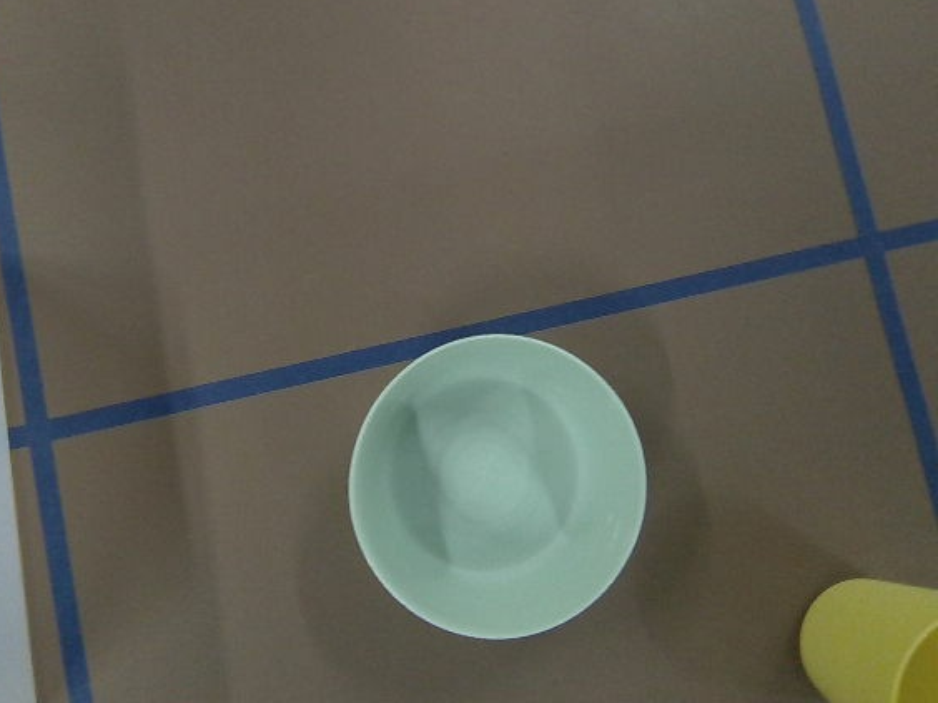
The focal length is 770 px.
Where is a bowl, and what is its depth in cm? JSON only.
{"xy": [496, 486], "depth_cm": 34.8}
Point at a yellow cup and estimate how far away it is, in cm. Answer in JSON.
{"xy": [868, 632], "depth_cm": 29.7}
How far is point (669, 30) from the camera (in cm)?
37.4
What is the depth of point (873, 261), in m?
0.365
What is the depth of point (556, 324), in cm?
35.8
